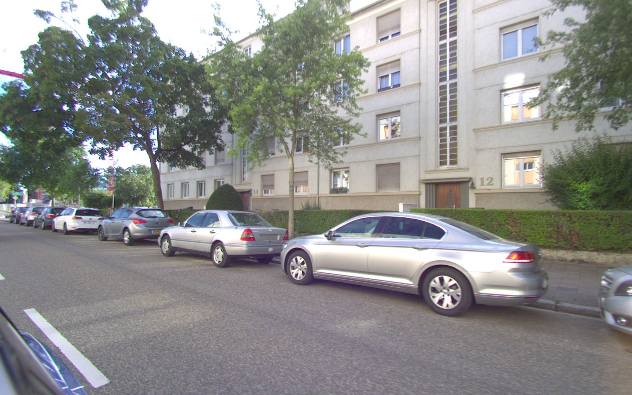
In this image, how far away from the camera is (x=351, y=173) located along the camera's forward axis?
2134cm

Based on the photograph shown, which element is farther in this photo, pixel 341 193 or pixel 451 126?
pixel 341 193

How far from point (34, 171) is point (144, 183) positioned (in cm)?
2680

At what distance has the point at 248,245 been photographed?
760cm

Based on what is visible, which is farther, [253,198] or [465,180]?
[253,198]

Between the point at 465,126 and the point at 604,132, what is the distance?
17.9 ft

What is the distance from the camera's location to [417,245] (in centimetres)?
493

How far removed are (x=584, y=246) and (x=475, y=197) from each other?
8.45 metres

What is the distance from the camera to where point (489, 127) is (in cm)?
1616

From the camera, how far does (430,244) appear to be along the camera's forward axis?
4844 mm

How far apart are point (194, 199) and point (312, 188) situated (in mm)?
15853

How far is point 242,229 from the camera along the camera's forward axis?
8292mm

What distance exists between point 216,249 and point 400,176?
13533 millimetres

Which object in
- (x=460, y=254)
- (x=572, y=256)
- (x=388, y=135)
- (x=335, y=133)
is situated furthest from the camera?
(x=388, y=135)

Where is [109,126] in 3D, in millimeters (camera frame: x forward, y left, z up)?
(15492, 9511, 3211)

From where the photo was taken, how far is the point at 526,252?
4.16m

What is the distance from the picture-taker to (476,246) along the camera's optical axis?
447 centimetres

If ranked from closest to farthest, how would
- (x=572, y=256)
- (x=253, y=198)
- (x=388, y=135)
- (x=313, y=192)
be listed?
(x=572, y=256), (x=388, y=135), (x=313, y=192), (x=253, y=198)

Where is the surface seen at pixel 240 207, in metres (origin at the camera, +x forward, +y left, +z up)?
(22.38, 4.80, -0.75)

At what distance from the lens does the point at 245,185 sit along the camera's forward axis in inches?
1150

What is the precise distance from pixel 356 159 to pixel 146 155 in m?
15.7

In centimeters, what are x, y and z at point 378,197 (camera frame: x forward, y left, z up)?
(1990, -407, -4)

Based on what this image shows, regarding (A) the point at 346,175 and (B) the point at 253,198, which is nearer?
(A) the point at 346,175
